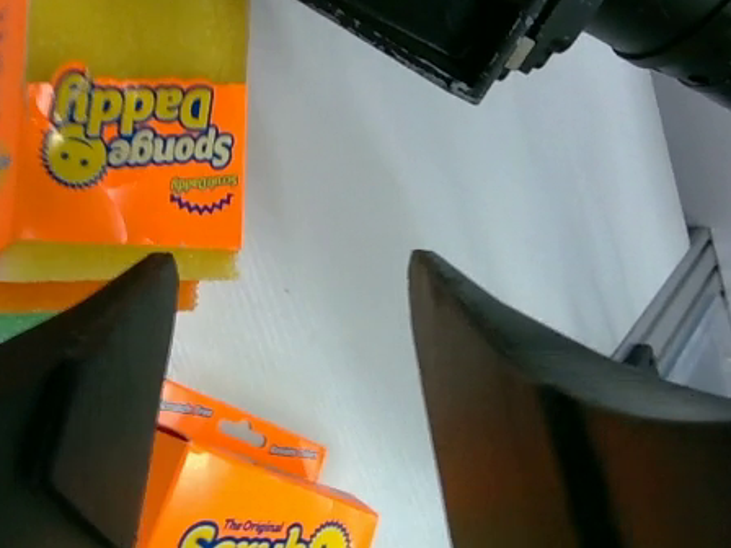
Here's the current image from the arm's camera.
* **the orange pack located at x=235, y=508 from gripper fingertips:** 115 millimeters.
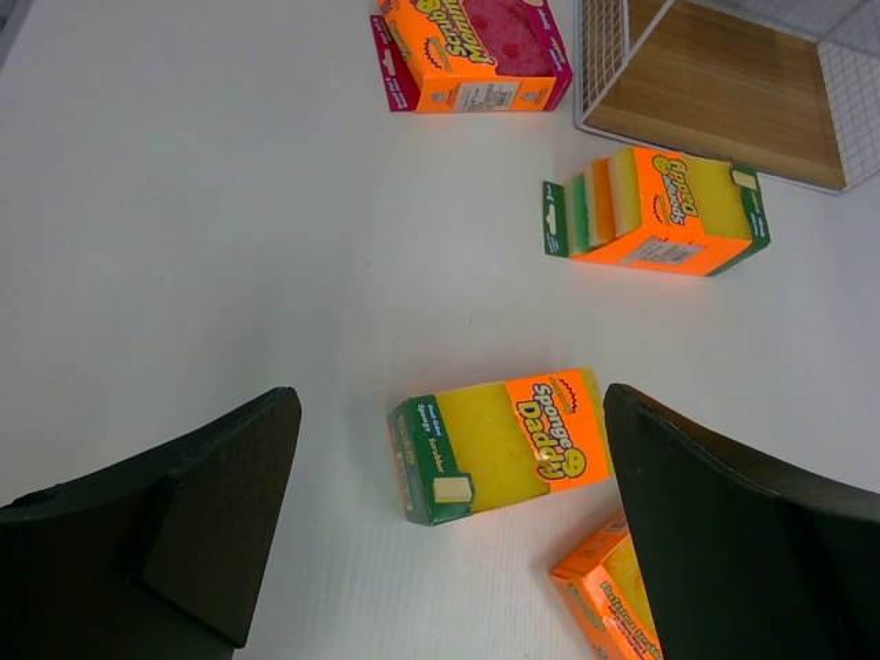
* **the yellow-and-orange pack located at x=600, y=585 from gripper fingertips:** 240 millimeters.
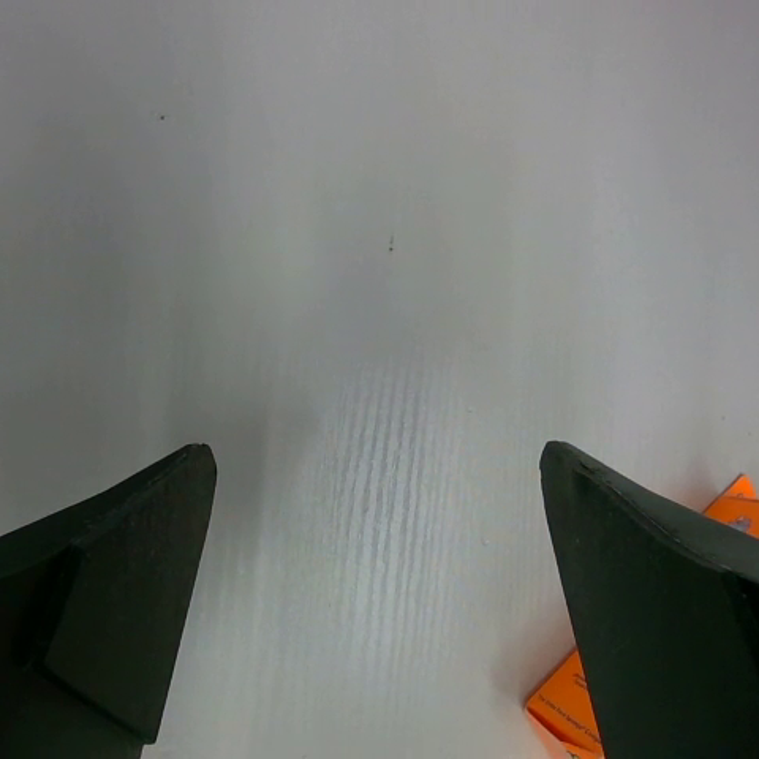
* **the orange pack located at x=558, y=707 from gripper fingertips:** 147 millimeters.
